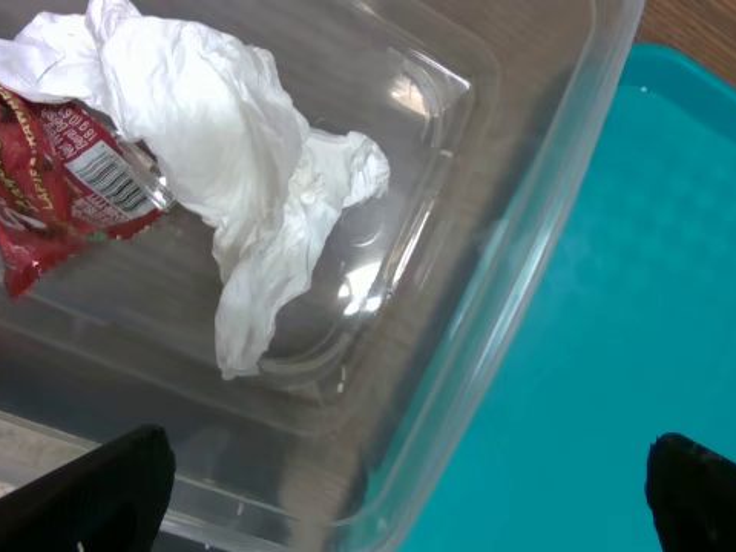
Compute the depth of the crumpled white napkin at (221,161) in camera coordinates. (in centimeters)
16.7 centimeters.
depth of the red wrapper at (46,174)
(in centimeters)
17.8 centimeters.
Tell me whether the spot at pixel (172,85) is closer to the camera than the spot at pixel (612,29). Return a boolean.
False
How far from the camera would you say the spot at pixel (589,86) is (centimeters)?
12.8 centimeters.
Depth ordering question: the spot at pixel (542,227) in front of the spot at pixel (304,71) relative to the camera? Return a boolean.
True
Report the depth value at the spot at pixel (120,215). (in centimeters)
19.2 centimeters.
